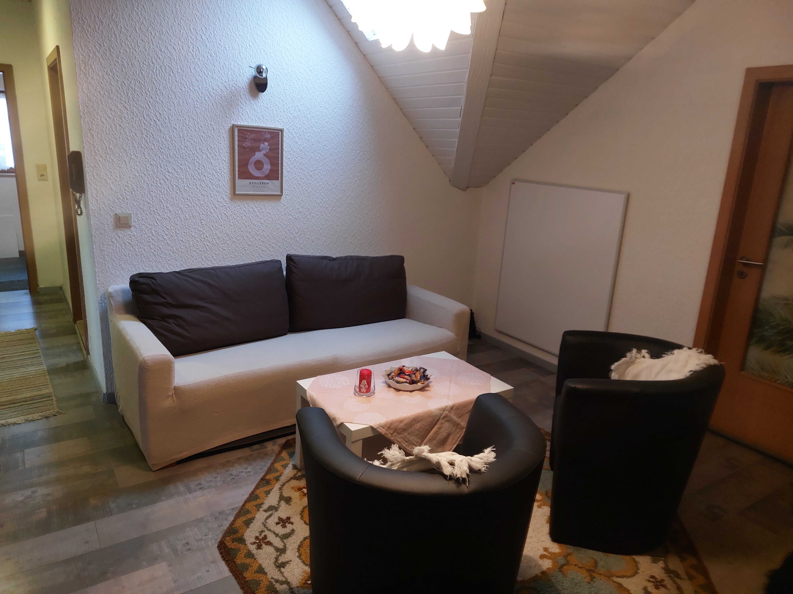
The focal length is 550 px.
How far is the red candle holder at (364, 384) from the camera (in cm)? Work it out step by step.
Opposite edges: (364, 368), (364, 396)
Actual span ≈ 13.0 cm
Apparent span = 396 - 368 = 28 px
Distance = focal length × actual span / apparent span = 550 × 13.0 / 28 = 255.4 cm
